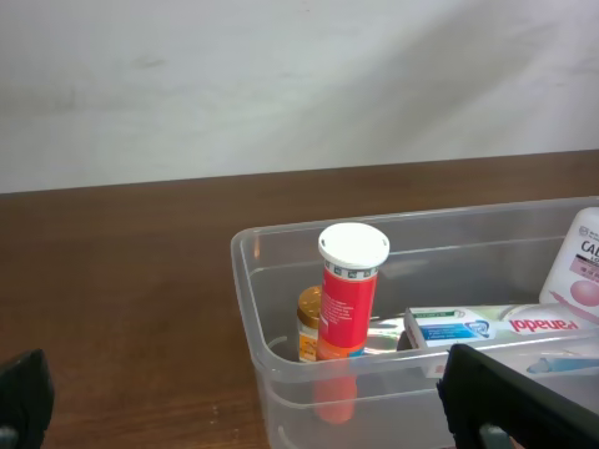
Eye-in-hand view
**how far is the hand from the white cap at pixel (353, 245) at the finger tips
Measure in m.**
0.121 m

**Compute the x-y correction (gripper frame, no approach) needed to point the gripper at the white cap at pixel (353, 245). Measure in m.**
Right by 0.052 m and down by 0.025 m

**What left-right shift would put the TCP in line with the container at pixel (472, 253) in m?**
Right by 0.184 m

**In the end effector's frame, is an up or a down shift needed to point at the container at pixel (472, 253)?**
Down

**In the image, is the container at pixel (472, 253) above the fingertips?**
Yes

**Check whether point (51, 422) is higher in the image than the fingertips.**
No

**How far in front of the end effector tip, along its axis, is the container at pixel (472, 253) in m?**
0.219 m

